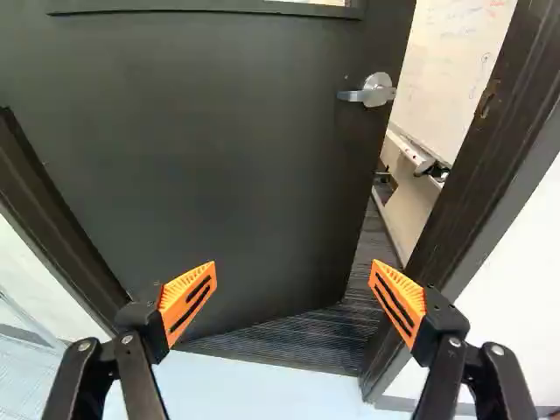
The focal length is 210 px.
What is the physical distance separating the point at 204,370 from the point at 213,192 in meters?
0.80

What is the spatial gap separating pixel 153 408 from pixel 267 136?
568 millimetres

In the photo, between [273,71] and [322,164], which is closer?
[273,71]

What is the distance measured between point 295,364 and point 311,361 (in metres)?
0.07

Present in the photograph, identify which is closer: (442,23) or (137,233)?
(137,233)

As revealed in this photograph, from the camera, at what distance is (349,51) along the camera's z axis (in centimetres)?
49.7

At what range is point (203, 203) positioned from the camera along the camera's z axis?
0.62 m

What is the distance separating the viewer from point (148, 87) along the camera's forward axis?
434 millimetres

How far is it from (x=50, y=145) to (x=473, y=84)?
4.249ft

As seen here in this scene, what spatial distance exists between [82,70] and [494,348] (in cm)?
67.6

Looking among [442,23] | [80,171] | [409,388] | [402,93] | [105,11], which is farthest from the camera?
[402,93]

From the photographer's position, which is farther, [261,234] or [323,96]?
[261,234]

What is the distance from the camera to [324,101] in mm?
547

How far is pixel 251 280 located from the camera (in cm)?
86.1

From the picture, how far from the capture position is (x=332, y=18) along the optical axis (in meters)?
0.45

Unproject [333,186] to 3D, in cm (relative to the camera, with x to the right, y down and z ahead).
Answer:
(15.8, -11.2, 70.8)

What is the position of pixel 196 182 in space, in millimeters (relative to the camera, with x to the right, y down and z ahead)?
(-252, -103, 576)

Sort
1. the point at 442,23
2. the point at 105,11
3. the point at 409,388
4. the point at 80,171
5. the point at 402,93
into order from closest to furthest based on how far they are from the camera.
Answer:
1. the point at 105,11
2. the point at 80,171
3. the point at 409,388
4. the point at 442,23
5. the point at 402,93

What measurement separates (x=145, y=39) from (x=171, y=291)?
1.684 ft

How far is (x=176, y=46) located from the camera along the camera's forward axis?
1.351 feet

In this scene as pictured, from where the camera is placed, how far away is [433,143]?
1.00 metres

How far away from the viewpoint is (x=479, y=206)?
12.81 inches

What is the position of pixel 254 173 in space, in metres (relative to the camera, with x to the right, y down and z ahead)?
(-0.098, -0.135, 0.610)
